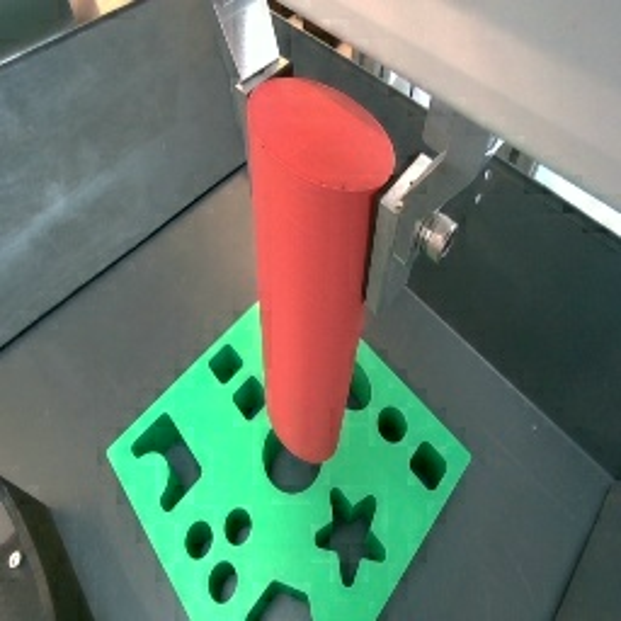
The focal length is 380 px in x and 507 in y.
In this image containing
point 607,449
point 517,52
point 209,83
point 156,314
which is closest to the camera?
point 517,52

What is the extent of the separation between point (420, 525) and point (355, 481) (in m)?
0.057

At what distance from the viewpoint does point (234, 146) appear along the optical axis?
572 millimetres

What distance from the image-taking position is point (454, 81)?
71 mm

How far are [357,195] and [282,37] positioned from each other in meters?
0.460

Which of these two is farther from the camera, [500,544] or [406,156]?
[406,156]

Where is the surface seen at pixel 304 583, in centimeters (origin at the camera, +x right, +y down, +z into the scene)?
(0.1, 15.6, 28.6)

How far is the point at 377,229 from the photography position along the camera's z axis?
11.6 centimetres

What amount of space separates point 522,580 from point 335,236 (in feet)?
1.114

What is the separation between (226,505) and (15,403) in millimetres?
272

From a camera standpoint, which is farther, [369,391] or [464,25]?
[369,391]

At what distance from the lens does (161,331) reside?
0.449 metres

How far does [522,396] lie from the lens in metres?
0.404

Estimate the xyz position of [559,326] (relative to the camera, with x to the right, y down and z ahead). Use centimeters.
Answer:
(24.3, 1.1, 35.6)

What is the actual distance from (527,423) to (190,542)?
1.118ft

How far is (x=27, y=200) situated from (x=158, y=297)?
17.5 centimetres

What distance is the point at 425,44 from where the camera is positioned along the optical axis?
0.240 feet

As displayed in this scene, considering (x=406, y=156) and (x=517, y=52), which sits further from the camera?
(x=406, y=156)

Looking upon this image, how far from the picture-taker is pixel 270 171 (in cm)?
11.2

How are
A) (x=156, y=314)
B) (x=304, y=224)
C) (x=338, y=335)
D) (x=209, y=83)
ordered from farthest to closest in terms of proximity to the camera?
(x=209, y=83), (x=156, y=314), (x=338, y=335), (x=304, y=224)

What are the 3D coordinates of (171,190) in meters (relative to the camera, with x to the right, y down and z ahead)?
(-0.186, -0.126, 0.530)

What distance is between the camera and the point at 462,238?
1.314ft

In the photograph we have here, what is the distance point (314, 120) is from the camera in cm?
12.0
